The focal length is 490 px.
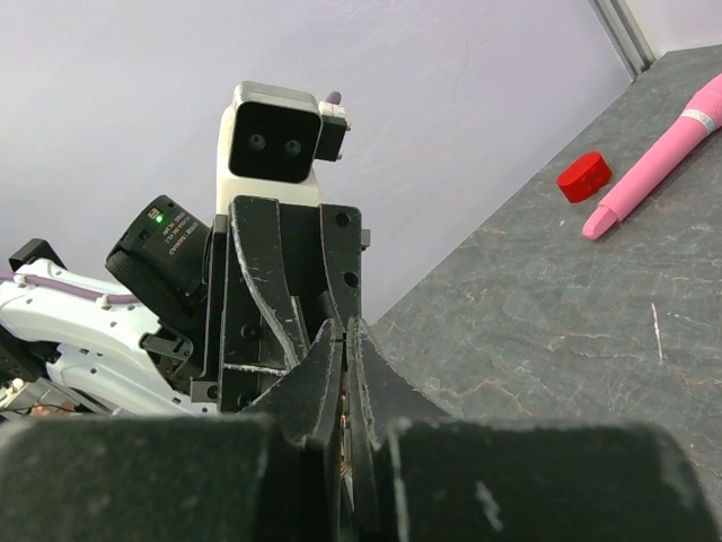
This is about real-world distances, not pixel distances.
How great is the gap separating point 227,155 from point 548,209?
1.754ft

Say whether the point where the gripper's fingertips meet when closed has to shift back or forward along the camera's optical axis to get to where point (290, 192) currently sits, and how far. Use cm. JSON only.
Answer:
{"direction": "forward", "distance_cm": 10.7}

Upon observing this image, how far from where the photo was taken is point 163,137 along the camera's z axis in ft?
2.268

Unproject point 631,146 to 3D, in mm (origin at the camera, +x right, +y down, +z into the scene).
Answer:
(351, -162, 637)

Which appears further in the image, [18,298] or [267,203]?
[18,298]

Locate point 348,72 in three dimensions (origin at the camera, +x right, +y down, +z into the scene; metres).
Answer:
(-0.019, -0.293, 0.721)

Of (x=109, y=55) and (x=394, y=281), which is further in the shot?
(x=394, y=281)

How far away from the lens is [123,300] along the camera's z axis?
393 mm

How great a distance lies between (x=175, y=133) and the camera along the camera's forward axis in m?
0.694

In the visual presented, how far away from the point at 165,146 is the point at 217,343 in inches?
22.06

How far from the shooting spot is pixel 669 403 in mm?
374

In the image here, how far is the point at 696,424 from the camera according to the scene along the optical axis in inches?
13.82

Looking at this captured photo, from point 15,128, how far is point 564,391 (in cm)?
75.0

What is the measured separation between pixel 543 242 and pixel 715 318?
247 mm

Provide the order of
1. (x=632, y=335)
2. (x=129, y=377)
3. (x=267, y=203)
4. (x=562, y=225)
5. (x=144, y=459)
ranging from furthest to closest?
(x=562, y=225), (x=129, y=377), (x=632, y=335), (x=267, y=203), (x=144, y=459)

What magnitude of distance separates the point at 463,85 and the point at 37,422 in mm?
811

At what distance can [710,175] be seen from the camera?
19.94 inches

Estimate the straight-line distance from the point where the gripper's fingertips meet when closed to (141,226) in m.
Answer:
0.188

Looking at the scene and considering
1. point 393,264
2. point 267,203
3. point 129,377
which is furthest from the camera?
point 393,264

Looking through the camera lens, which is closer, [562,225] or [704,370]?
[704,370]

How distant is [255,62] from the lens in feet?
2.261

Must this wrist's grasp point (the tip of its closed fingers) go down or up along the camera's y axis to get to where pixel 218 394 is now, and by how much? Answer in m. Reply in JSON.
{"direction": "down", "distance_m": 0.036}

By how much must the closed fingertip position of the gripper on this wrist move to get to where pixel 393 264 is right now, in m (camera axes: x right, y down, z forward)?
(0.058, -0.028, 0.678)

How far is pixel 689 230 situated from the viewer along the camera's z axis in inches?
18.79

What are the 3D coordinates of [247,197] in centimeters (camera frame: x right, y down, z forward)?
(-5.1, -3.3, 22.0)

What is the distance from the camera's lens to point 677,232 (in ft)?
1.594

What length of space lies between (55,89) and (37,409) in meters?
0.473
